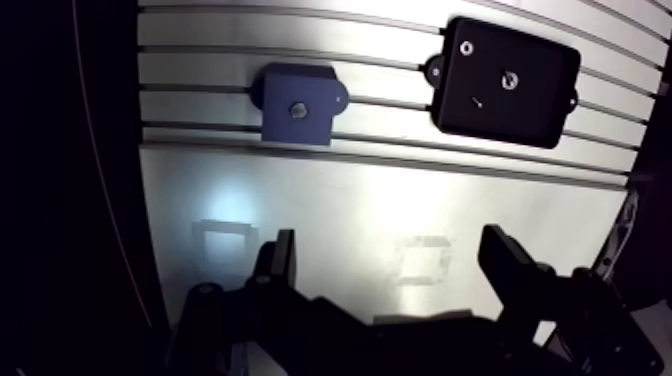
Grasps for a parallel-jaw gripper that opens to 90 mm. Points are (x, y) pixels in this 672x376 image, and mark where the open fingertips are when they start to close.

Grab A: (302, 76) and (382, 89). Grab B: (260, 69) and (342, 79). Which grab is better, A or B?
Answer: B

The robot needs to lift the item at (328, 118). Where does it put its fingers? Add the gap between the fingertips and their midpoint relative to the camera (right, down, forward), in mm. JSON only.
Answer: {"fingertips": [[258, 100], [339, 105]], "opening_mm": 90, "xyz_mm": [-25, -99, 417]}

